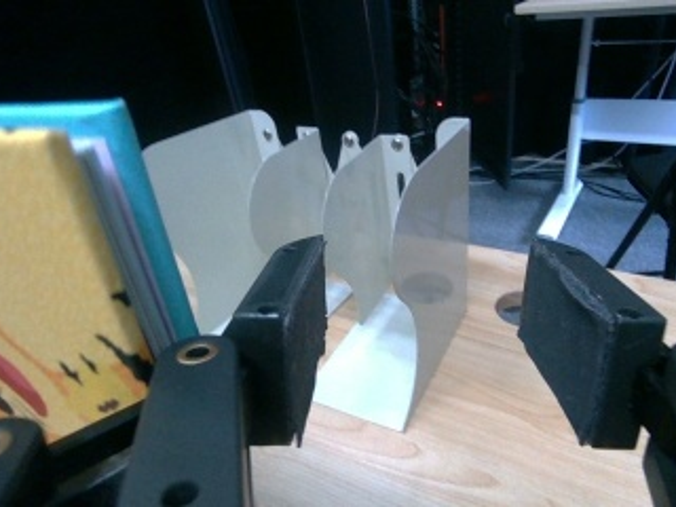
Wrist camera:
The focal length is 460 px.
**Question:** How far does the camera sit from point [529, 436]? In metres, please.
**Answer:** 0.284

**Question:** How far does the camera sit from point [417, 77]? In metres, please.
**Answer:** 1.929

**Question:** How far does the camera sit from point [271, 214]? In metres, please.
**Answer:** 0.352

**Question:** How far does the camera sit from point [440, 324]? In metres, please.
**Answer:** 0.329

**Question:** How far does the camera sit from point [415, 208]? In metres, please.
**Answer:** 0.247

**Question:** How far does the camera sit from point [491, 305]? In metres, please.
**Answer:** 0.397

